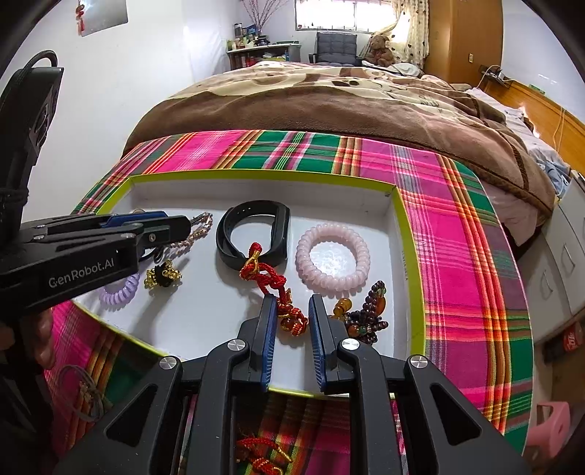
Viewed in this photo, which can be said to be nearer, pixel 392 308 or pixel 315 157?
pixel 392 308

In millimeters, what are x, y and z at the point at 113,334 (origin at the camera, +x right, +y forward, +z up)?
(-136, 122, -68)

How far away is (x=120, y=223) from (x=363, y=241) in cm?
17.8

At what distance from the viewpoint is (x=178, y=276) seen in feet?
0.476

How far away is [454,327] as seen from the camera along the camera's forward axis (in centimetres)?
11.5

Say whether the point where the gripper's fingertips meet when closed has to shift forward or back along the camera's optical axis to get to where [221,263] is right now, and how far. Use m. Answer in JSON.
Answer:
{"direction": "forward", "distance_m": 0.029}

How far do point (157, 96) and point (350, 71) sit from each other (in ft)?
4.532

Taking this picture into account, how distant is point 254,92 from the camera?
62.9 centimetres

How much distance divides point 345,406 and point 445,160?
0.318 metres

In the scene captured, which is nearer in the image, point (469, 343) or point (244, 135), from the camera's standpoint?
point (469, 343)

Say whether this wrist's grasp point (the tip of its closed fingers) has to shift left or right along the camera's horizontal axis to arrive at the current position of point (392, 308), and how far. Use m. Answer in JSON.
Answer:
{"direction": "right", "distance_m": 0.064}

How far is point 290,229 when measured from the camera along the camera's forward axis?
0.176 m

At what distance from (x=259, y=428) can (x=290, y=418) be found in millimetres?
18

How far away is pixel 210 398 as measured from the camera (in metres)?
0.050

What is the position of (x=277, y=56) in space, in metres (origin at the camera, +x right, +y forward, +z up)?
(-0.140, 1.826, 2.075)

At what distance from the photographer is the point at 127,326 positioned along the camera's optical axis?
126 mm

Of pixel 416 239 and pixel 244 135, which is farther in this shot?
pixel 244 135

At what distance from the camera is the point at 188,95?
2.147 feet

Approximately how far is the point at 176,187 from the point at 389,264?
0.208m

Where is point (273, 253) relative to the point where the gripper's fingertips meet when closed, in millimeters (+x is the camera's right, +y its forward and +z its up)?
(-12, 13, 31)

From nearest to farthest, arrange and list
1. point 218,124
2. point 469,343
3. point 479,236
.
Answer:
point 469,343
point 479,236
point 218,124

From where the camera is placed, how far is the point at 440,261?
151 mm

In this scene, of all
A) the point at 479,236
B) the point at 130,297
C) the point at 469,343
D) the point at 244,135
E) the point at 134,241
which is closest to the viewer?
the point at 134,241

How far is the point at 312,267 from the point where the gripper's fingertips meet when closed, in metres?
0.031

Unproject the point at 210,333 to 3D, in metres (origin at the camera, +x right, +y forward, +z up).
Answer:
(-0.050, 0.126, -0.054)

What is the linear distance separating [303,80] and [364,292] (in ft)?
3.137

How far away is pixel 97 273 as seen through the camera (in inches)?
2.44
